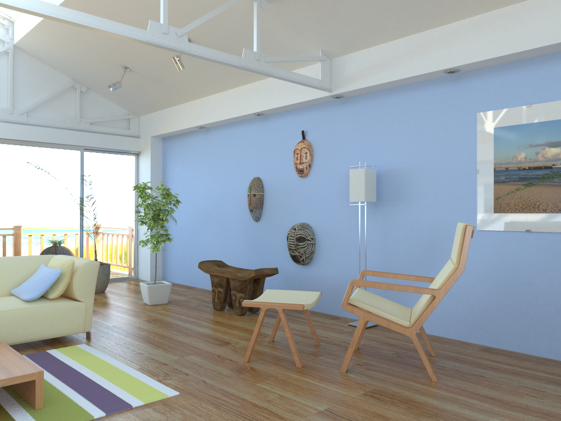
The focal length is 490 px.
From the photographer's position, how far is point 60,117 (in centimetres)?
686

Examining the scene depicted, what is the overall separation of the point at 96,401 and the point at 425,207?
2.96 meters

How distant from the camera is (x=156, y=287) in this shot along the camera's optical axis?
547 centimetres

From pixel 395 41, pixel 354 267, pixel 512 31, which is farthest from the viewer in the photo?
pixel 354 267

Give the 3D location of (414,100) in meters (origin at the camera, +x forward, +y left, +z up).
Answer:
(4.31, -1.19, 0.97)

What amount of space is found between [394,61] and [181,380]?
3098 millimetres

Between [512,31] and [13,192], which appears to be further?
[13,192]

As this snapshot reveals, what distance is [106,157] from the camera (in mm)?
7339

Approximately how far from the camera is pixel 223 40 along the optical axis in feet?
16.3

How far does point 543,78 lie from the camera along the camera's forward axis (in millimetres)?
3543

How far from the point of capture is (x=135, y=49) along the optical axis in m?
5.62

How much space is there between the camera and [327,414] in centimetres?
253

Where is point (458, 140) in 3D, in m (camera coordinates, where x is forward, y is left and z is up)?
(4.01, -1.47, 0.58)

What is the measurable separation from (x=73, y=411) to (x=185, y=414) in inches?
23.0

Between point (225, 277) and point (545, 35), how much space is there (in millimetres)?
3532

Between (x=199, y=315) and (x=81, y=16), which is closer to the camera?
(x=81, y=16)

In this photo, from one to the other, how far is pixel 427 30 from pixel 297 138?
184 centimetres

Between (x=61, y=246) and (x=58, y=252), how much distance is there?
0.32 ft

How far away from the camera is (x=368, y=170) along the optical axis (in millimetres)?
4429

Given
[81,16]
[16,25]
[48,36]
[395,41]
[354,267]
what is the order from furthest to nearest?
[16,25]
[48,36]
[354,267]
[395,41]
[81,16]

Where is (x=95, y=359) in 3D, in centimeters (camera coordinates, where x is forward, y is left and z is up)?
(341, 130, -104)

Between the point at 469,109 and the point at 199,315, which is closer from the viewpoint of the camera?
the point at 469,109

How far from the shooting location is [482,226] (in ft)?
12.6
